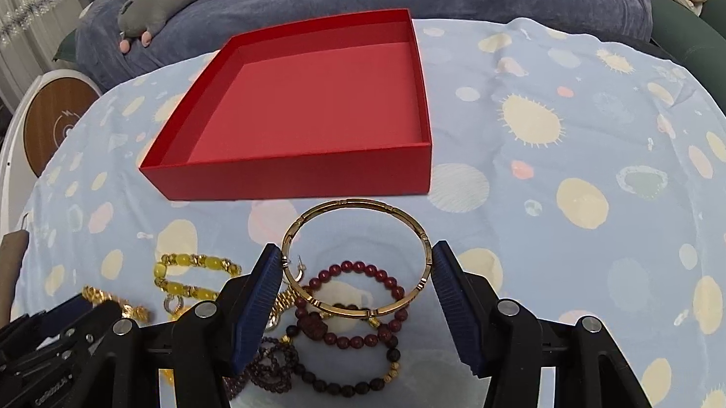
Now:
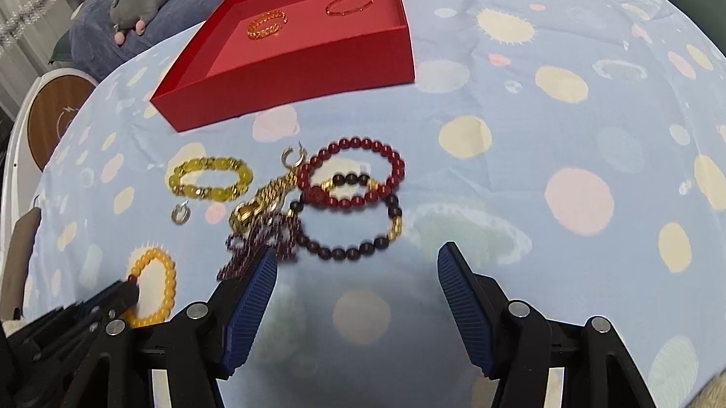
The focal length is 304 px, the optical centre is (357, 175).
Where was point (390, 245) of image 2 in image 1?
[385, 387]
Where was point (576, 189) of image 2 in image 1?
hidden
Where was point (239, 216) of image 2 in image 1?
hidden
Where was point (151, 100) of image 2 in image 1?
[139, 167]
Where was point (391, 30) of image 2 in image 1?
[409, 146]
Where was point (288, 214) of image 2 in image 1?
[283, 339]
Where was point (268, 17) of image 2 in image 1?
[272, 73]
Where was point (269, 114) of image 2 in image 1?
[267, 208]
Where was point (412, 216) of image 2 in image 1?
[410, 360]
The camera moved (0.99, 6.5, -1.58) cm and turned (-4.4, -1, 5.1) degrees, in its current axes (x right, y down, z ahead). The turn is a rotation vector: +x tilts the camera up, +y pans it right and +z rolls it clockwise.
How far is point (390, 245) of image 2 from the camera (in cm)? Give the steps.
Same point in image 1: (385, 387)
Lens distortion: too large to triangulate
Depth by eye ≈ 15.8 cm
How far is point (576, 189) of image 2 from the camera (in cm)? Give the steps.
Same point in image 1: hidden, so can't triangulate
Depth by eye ≈ 14.6 cm
